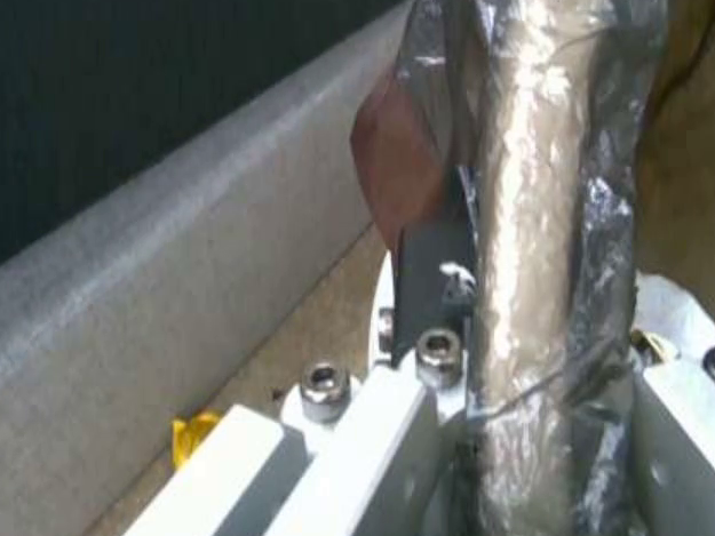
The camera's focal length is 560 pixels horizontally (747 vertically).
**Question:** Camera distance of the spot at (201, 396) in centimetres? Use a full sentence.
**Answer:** The spot at (201, 396) appears at a camera distance of 44.7 centimetres.

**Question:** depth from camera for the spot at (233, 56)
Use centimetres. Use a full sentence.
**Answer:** From the lens, the spot at (233, 56) is about 33.1 centimetres away.

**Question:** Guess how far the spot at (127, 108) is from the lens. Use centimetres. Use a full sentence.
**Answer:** Looking through the camera, the spot at (127, 108) is about 30.4 centimetres away.

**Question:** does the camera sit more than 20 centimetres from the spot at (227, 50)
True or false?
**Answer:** true

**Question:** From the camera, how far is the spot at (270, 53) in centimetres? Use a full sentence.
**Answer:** From where the picture was taken, the spot at (270, 53) is about 34.7 centimetres away.

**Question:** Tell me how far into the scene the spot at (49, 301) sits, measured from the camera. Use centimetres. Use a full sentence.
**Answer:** Along the camera's viewing axis, the spot at (49, 301) is 30.7 centimetres out.

